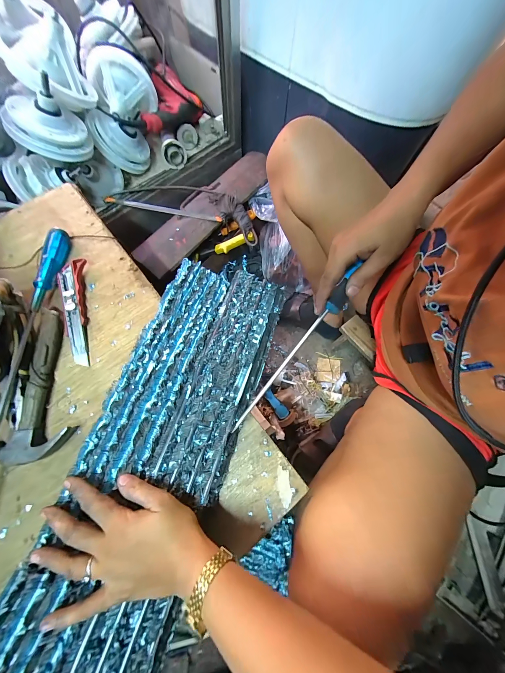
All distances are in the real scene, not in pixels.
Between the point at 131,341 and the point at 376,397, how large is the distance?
0.41 m

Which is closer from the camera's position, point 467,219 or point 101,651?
point 467,219

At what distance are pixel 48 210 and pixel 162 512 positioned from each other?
497 mm

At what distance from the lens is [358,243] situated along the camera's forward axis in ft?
0.90

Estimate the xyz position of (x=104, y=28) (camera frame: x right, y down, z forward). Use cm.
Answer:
(-28.1, -58.7, 47.1)

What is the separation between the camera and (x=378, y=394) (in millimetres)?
436

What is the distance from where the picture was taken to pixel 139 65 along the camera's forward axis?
19.91 inches

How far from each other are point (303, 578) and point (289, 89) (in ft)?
2.94

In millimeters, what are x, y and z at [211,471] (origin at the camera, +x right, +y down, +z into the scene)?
(-49, 162, 297)

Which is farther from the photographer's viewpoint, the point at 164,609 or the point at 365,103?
the point at 365,103

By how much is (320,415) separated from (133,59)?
0.88 m

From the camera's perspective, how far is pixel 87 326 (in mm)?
369

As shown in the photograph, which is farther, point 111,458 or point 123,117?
point 123,117

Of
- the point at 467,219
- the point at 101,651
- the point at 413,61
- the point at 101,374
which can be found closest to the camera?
the point at 467,219

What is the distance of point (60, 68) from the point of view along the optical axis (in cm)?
45.7

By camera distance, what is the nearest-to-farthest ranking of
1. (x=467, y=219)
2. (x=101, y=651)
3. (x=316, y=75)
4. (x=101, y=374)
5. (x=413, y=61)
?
1. (x=467, y=219)
2. (x=101, y=651)
3. (x=101, y=374)
4. (x=413, y=61)
5. (x=316, y=75)

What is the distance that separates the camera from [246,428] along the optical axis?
340 millimetres

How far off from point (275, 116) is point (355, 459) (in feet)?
2.84

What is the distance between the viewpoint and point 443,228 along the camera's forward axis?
23.7cm

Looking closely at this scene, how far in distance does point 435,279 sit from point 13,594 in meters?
0.49

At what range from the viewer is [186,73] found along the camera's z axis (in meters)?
0.66

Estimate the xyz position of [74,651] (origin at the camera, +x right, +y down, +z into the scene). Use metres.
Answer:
(-0.166, 0.294, 0.230)

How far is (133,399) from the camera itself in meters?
0.31
